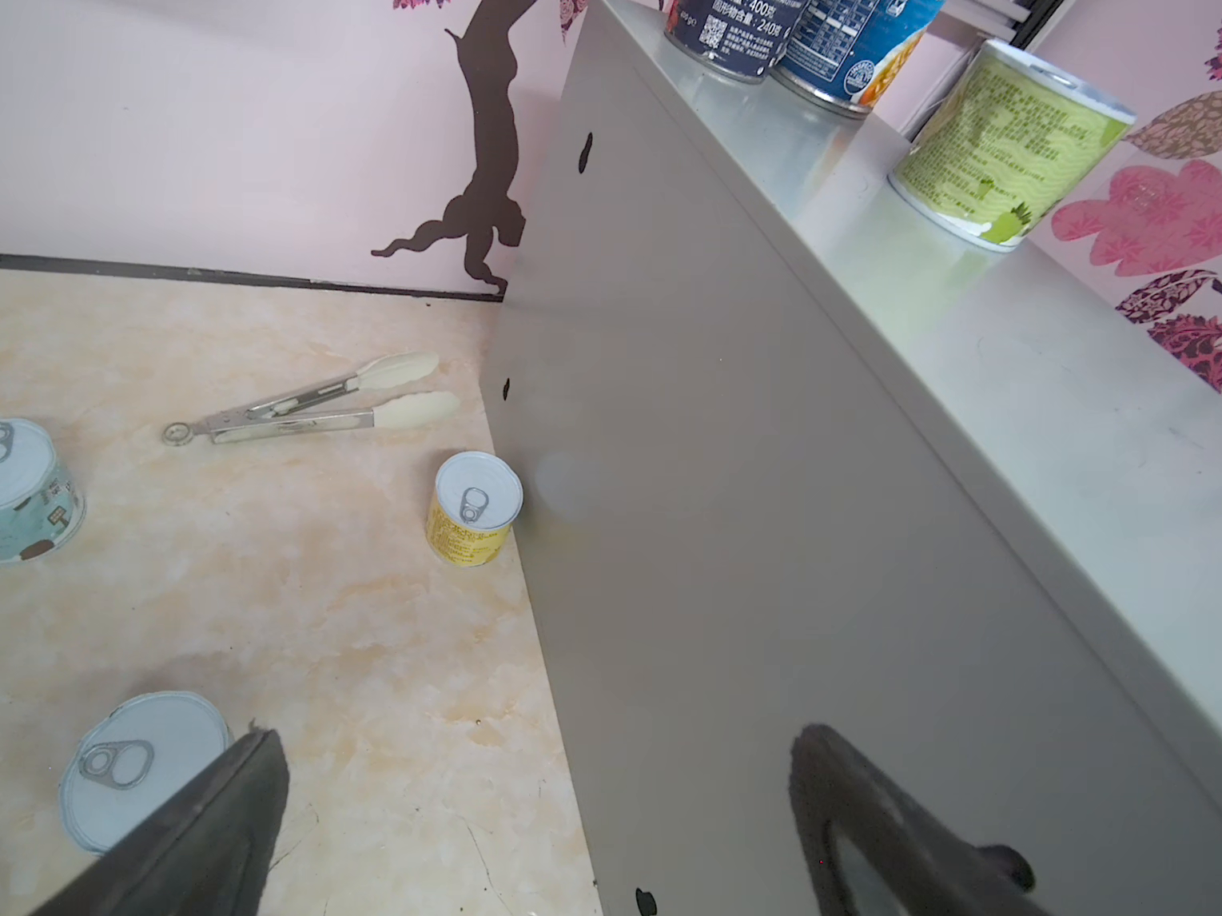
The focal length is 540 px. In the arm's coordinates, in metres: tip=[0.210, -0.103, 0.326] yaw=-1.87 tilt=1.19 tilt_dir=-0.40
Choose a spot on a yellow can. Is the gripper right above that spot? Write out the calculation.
Yellow can: at (479, 491)
Going straight down, the gripper lands at: (392, 901)
Offset right in the picture ~ 0.027 m
Offset up in the picture ~ 0.252 m
Picture right, in the arm's axes = (cos(yaw), sin(yaw)) = (cos(-1.87), sin(-1.87)) = (-0.295, -0.956)
Picture up, in the arm's axes = (-sin(yaw), cos(yaw)) = (0.956, -0.295)
Move = offset right * picture right + offset up * picture up = 0.027 * (-0.295, -0.956) + 0.252 * (0.956, -0.295) = (0.233, -0.100) m
Goal = tip + move = (0.210, -0.103) + (0.233, -0.100) = (0.443, -0.203) m
Distance to move = sqrt(0.233**2 + (-0.100)**2) = 0.254 m
Lined up (within 0.02 m)? 0.254 >= 0.02, so no
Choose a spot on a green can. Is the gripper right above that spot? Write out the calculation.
Green can: at (1022, 131)
Going straight down, the gripper lands at: (392, 901)
Offset right in the picture ~ 0.210 m
Offset up in the picture ~ 0.233 m
Picture right, in the arm's axes = (cos(yaw), sin(yaw)) = (cos(-1.87), sin(-1.87)) = (-0.295, -0.956)
Picture up, in the arm's axes = (-sin(yaw), cos(yaw)) = (0.956, -0.295)
Move = offset right * picture right + offset up * picture up = 0.210 * (-0.295, -0.956) + 0.233 * (0.956, -0.295) = (0.161, -0.269) m
Goal = tip + move = (0.210, -0.103) + (0.161, -0.269) = (0.371, -0.372) m
Distance to move = sqrt(0.161**2 + (-0.269)**2) = 0.313 m
Lined up (within 0.02 m)? 0.313 >= 0.02, so no
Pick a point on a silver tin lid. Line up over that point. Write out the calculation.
Silver tin lid: at (165, 734)
Going straight down, the gripper lands at: (392, 901)
Offset right in the picture ~ -0.137 m
Offset up in the picture ~ 0.063 m
Picture right, in the arm's axes = (cos(yaw), sin(yaw)) = (cos(-1.87), sin(-1.87)) = (-0.295, -0.956)
Picture up, in the arm's axes = (-sin(yaw), cos(yaw)) = (0.956, -0.295)
Move = offset right * picture right + offset up * picture up = -0.137 * (-0.295, -0.956) + 0.063 * (0.956, -0.295) = (0.101, 0.112) m
Goal = tip + move = (0.210, -0.103) + (0.101, 0.112) = (0.311, 0.009) m
Distance to move = sqrt(0.101**2 + 0.112**2) = 0.151 m
Already lined up (within 0.02 m)? 0.151 >= 0.02, so no
